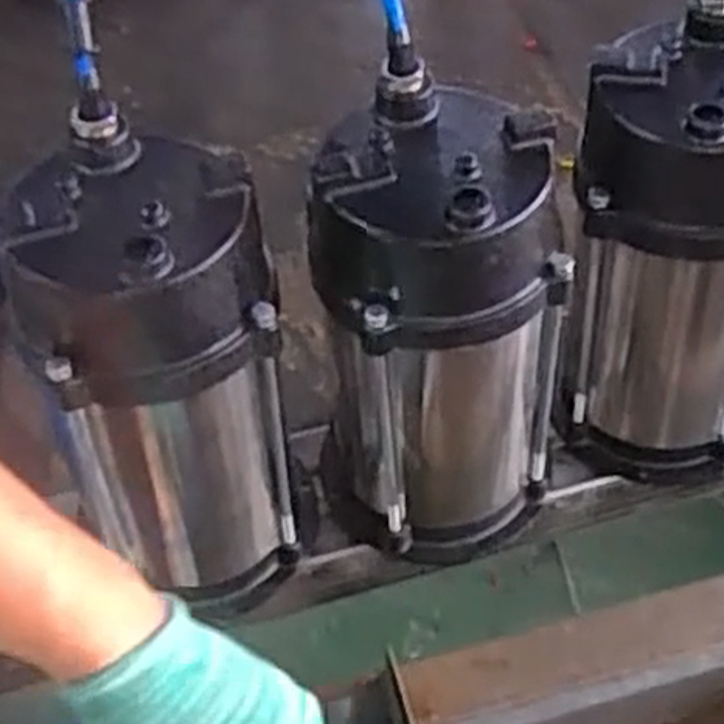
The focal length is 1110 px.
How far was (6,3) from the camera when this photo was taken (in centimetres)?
107.6

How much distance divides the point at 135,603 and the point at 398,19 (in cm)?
28.2

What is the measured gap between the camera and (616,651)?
0.613 meters

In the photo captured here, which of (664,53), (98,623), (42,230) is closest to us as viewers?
(98,623)

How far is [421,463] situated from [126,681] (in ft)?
0.971

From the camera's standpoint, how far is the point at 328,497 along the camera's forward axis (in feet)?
2.271

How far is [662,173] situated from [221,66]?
52.9 cm

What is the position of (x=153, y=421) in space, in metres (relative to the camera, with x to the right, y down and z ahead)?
(-0.098, 0.028, 0.531)

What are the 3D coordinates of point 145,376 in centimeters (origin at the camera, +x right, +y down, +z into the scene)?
(-9.5, 0.7, 49.6)

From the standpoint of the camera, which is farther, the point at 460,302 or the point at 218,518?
the point at 218,518

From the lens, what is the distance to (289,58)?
3.252ft

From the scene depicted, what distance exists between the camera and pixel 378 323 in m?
0.515

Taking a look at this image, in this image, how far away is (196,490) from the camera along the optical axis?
1.937 ft

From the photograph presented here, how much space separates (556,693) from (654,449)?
0.164 meters

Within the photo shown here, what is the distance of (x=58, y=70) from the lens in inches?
38.38

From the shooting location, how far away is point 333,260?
1.714 feet

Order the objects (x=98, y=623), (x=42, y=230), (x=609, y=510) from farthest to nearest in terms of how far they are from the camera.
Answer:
(x=609, y=510) > (x=42, y=230) > (x=98, y=623)

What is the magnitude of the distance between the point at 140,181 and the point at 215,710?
238mm

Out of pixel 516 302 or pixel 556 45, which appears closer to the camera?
pixel 516 302

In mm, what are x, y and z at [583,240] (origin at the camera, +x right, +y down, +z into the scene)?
(115, -63, 575)

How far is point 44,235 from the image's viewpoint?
49.2 cm

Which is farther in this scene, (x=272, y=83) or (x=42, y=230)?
(x=272, y=83)

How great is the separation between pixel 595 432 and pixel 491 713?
0.185m
